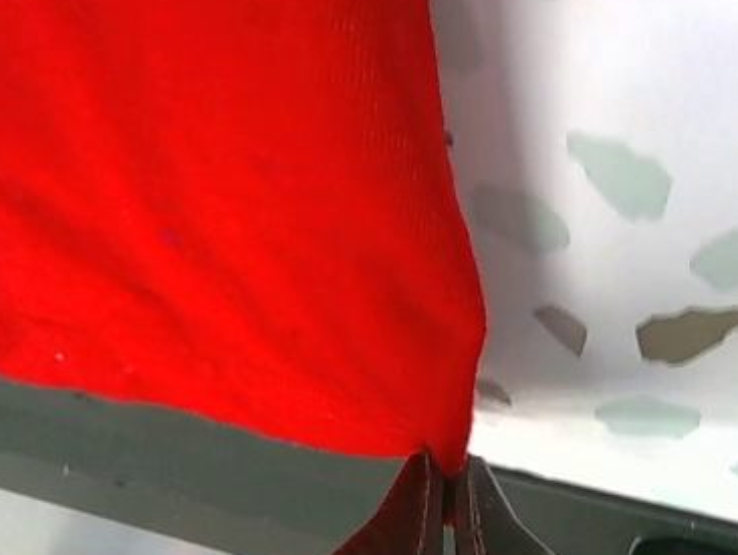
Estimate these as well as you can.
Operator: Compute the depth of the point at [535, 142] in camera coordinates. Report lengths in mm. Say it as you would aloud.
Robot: One hundred three millimetres.
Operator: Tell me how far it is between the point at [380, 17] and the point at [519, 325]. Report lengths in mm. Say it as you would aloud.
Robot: Sixty-one millimetres.
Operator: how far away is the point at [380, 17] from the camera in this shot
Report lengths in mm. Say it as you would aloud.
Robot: Ninety-two millimetres.
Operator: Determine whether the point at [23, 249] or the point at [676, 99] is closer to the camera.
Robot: The point at [676, 99].
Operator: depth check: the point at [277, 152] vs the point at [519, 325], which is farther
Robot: The point at [519, 325].
